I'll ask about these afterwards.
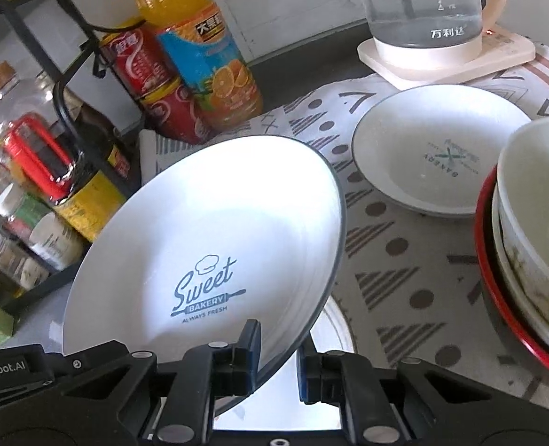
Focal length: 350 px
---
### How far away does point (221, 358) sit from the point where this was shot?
about 9.7 cm

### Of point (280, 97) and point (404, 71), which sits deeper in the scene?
point (280, 97)

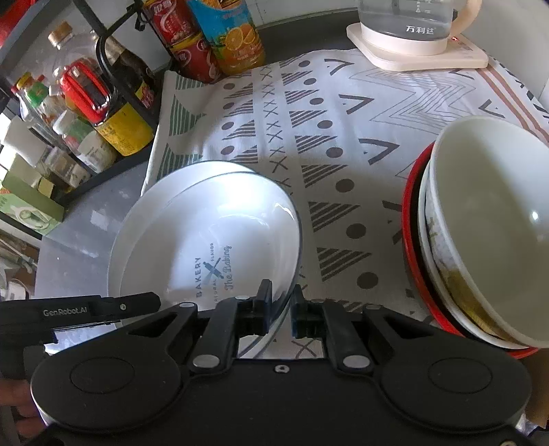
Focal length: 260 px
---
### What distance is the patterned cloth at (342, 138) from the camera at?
about 27.6 cm

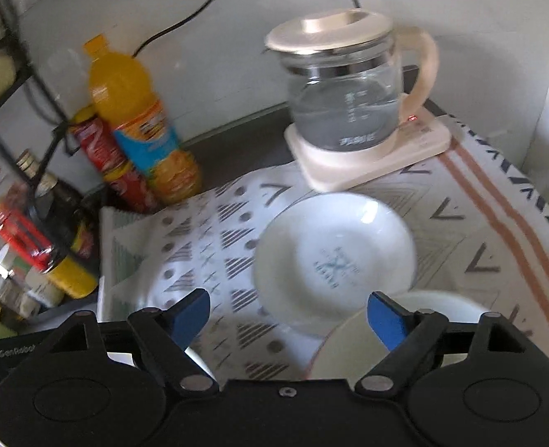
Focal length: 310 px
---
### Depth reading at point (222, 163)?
about 50.7 cm

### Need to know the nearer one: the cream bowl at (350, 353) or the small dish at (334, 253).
the cream bowl

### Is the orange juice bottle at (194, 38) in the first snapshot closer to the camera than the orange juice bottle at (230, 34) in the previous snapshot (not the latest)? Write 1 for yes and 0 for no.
0

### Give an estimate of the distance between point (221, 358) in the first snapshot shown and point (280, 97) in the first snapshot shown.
about 42.8 cm

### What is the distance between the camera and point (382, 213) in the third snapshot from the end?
about 29.2 cm

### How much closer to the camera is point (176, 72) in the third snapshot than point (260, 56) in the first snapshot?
7.6 cm

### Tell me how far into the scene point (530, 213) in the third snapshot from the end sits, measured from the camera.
about 15.8 cm

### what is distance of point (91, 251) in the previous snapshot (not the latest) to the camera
about 32.8 cm

